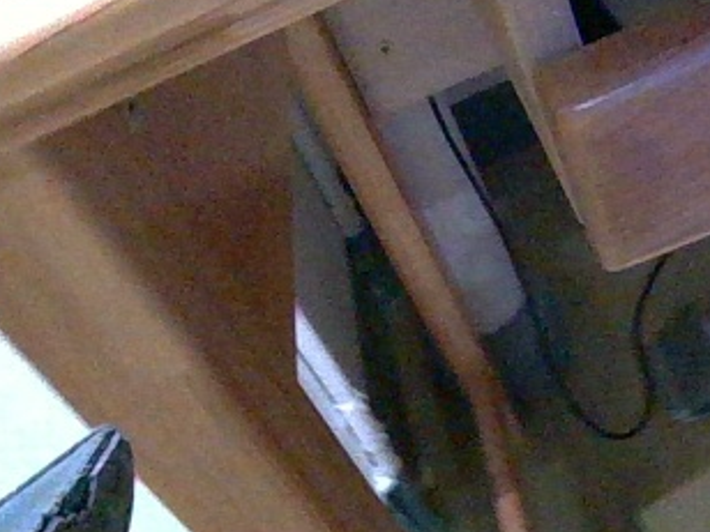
- the point at column 176, row 293 distance to camera: 0.22m
- lens-to-point at column 706, row 335 distance: 0.96m
- the point at column 157, row 54 z-depth: 0.15m
- direct distance the point at column 176, row 63–the point at column 176, row 293: 0.07m
- camera-to-point at column 197, row 528 distance: 0.26m
- the point at column 683, row 498 range from camera: 0.85m
- the point at column 176, row 63 distance to camera: 0.16m
